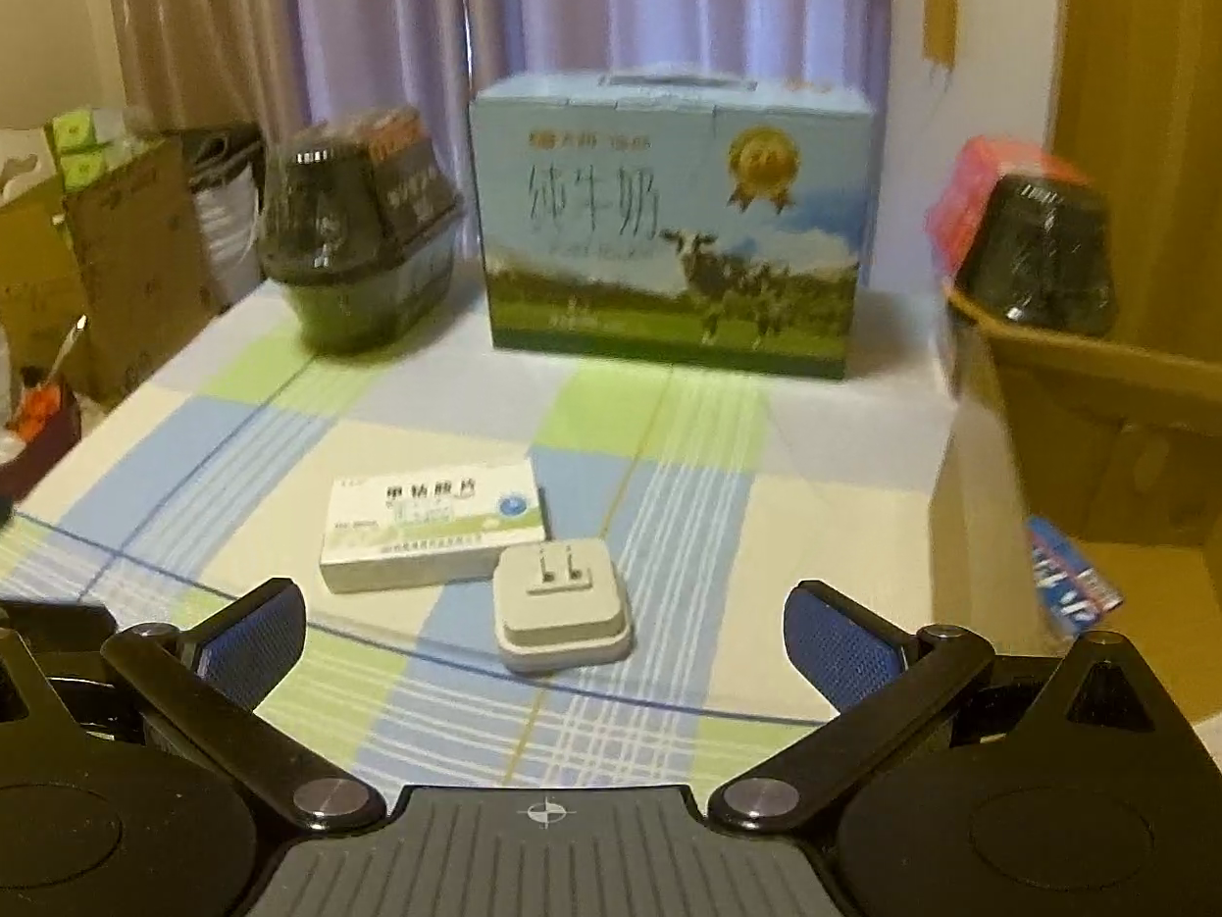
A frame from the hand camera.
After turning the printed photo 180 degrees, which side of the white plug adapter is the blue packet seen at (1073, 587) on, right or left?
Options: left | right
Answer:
left
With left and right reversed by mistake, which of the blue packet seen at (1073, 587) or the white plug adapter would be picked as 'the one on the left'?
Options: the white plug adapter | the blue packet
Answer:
the blue packet
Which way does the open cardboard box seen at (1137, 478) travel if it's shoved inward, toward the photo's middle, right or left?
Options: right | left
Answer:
left
